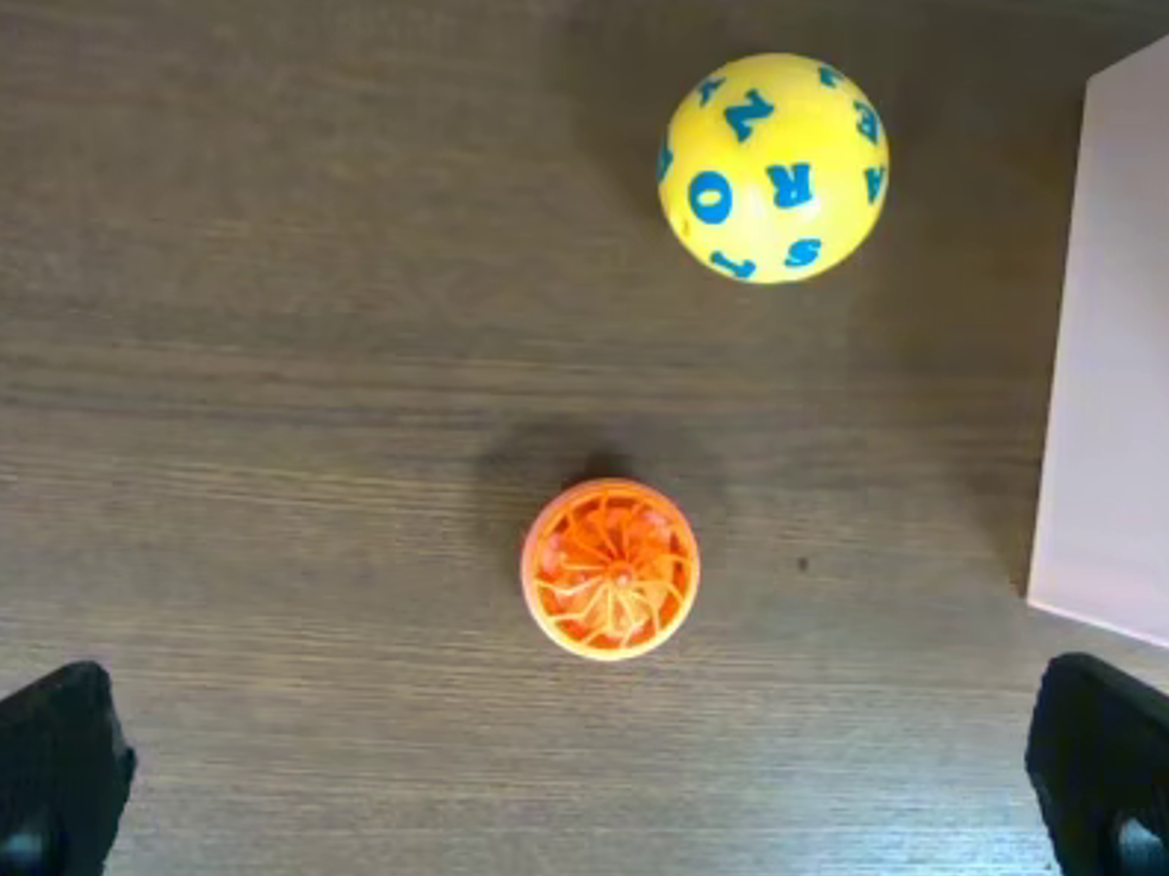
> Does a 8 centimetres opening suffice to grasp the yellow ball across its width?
yes
